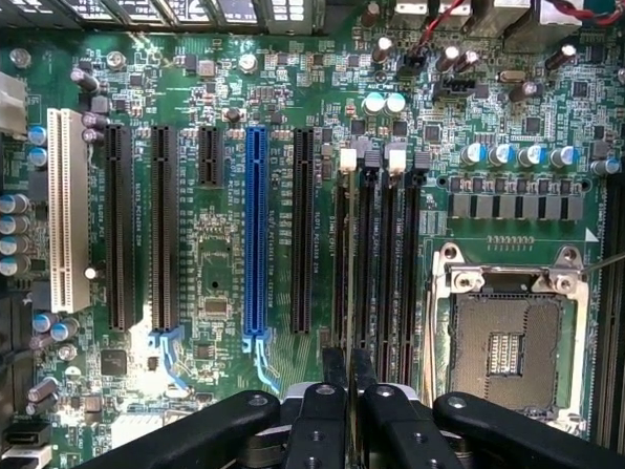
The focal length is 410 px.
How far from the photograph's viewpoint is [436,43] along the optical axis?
18.2cm

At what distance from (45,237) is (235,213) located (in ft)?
0.283

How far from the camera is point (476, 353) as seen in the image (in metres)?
0.189

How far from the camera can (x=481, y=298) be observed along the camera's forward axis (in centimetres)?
18.7

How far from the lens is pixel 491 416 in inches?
3.75

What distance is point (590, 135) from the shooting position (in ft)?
0.611

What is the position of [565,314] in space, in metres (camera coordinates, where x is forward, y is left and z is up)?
(0.190, -0.118, -0.037)

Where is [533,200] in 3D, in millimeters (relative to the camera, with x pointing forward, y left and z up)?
(181, -97, 15)

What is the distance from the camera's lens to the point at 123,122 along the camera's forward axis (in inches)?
7.19

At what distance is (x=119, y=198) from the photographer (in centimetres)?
17.5

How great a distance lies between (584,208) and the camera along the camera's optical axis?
18.8 cm

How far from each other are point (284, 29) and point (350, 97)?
40 mm

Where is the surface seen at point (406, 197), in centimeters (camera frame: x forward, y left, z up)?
(18.3, -4.1, 1.6)

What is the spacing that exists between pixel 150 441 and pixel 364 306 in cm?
11.8

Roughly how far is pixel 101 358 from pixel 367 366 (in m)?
0.126

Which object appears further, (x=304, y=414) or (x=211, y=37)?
(x=211, y=37)

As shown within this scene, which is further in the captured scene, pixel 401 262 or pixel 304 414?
pixel 401 262

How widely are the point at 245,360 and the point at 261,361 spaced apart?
0.017 meters

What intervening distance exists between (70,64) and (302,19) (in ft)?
0.338

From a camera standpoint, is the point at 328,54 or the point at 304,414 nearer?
the point at 304,414

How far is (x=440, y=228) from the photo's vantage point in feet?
0.614
